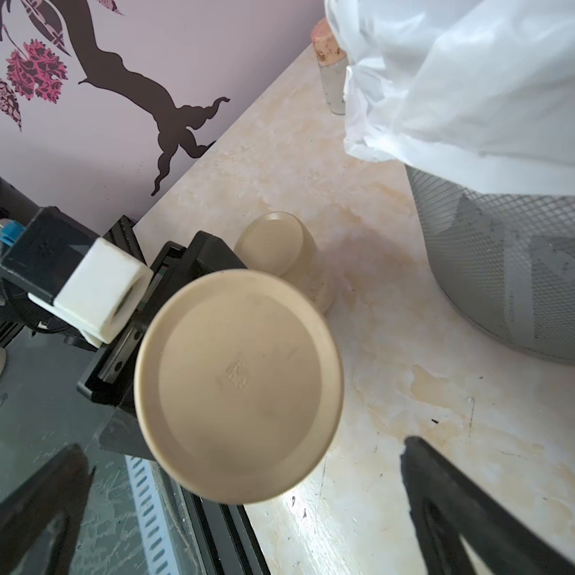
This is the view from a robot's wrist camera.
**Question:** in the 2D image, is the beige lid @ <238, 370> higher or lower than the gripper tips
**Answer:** higher

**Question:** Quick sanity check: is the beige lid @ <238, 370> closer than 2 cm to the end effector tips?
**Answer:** no

